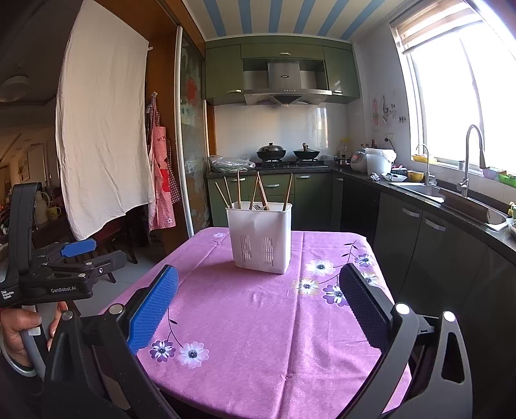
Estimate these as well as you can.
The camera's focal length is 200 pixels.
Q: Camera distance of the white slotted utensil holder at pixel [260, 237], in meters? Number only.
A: 0.44
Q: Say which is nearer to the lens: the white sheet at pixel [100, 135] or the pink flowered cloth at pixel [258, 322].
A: pink flowered cloth
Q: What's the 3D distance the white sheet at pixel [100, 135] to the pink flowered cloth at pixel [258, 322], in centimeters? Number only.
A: 121
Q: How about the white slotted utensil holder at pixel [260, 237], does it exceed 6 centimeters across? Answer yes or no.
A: yes
